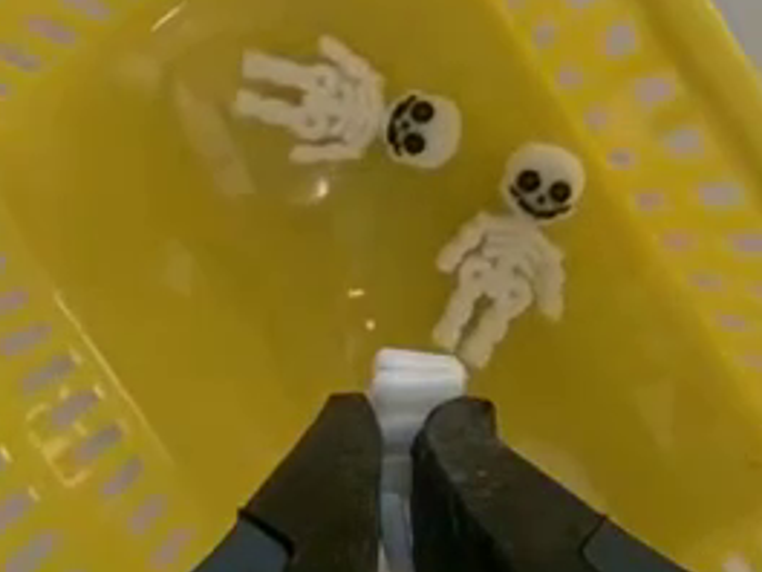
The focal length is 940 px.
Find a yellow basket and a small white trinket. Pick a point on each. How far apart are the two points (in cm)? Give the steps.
Yellow basket: pixel (50, 296), depth: about 15.9 cm
Small white trinket: pixel (506, 264), depth: about 14.2 cm
Gap across the image: about 7.4 cm
Depth gap = 15.9 - 14.2 = 1.7 cm
Straight-line distance = sqrt(gap across the image^2 + depth gap^2) = sqrt(7.4^2 + 1.7^2) = 7.6 cm
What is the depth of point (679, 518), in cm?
14.9
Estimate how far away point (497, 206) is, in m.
0.146
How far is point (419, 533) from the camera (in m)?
0.097
